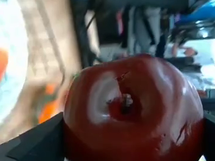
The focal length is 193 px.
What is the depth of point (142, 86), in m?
0.09
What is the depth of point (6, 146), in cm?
6.9
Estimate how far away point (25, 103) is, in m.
0.46
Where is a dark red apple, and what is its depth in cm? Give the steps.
Pixel: (133, 120)
Edges: (64, 124), (204, 124)
Apparent size = 204 − 64 = 140 px
Actual size ≈ 6.5 cm
Distance from the camera = focal length × actual size / apparent size = 193 × 6.5 / 140 = 9.0 cm
